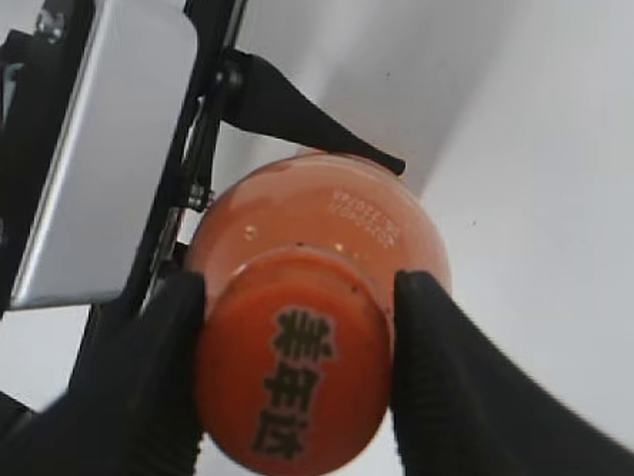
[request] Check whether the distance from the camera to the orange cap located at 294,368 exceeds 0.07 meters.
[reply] yes
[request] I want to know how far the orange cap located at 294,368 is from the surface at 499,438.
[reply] about 0.035 meters
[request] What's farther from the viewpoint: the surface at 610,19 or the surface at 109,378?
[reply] the surface at 610,19
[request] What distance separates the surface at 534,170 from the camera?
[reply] about 0.327 meters
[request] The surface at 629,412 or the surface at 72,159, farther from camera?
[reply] the surface at 629,412
